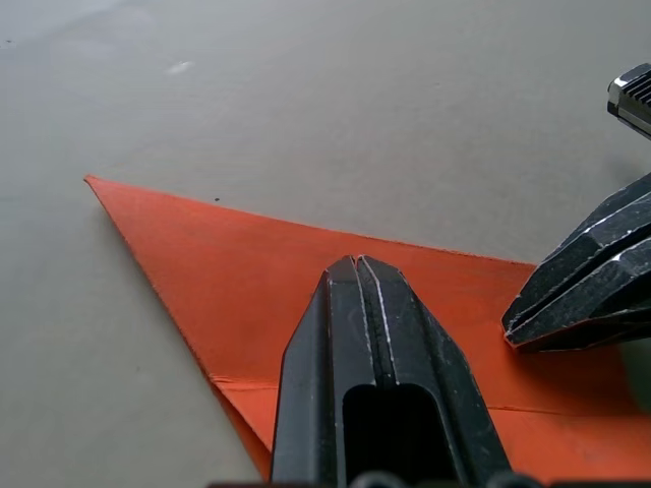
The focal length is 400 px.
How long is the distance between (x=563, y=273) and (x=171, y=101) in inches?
4.91

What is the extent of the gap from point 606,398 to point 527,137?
0.08 m

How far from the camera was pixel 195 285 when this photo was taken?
0.318 ft

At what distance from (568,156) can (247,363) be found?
0.391 feet

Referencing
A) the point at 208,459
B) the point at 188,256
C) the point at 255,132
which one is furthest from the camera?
the point at 255,132

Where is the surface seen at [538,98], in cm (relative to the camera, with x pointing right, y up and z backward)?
(7.6, 5.2, -14.2)

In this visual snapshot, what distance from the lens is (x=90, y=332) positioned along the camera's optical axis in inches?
3.49

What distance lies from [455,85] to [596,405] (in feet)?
0.36

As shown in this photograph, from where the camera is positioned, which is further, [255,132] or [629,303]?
[255,132]

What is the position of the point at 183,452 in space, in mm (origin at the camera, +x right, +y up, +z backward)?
(-27, -40, -76)

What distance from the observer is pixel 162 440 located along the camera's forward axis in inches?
3.05

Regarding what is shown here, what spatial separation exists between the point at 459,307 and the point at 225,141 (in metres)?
0.08

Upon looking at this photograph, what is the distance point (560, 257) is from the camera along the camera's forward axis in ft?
0.29

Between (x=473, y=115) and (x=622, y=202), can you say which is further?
(x=473, y=115)

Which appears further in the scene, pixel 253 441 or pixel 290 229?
pixel 290 229

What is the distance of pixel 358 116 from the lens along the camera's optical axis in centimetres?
13.6

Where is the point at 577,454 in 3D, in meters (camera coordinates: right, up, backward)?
(0.054, -0.045, -0.084)

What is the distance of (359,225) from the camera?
113 mm

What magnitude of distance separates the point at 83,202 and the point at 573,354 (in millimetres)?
130

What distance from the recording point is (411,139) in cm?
13.2

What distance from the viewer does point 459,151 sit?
0.428ft

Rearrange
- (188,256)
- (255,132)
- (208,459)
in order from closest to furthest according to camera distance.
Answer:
(208,459), (188,256), (255,132)

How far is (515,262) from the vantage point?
0.11 meters
